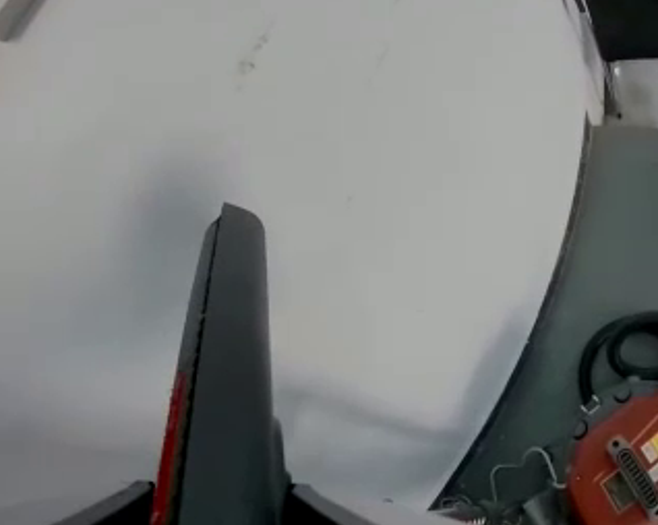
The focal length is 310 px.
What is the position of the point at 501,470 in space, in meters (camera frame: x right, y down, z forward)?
(0.587, 0.599, 0.845)

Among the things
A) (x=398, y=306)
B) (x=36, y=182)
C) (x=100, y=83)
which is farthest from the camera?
(x=398, y=306)

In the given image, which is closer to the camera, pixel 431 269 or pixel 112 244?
pixel 112 244

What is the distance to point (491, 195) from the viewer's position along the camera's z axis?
647 millimetres

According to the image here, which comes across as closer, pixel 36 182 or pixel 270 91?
pixel 36 182

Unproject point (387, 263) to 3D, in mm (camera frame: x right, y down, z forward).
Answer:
(87, 1, 484)

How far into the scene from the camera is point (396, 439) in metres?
0.59

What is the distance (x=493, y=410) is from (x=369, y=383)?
63.1 centimetres

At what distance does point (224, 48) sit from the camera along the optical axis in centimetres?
30.4

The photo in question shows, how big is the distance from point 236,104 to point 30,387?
0.38 meters

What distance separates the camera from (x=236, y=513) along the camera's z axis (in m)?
0.06

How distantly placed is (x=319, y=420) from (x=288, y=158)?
37.7 cm

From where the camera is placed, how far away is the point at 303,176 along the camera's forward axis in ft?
1.24

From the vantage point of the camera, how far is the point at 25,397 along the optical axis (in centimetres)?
20.0

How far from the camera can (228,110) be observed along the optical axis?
31.5 centimetres

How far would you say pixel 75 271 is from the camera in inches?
9.19

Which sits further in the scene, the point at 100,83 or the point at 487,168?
the point at 487,168

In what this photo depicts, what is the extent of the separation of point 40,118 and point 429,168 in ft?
1.67

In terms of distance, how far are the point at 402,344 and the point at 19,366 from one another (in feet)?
1.81

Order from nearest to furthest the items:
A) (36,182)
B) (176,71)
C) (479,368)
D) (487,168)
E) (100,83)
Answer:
(36,182) → (100,83) → (176,71) → (487,168) → (479,368)

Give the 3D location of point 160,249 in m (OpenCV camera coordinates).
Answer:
(-0.166, -0.019, 0.285)

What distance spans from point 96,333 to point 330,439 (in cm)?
40.3

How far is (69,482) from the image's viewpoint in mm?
225
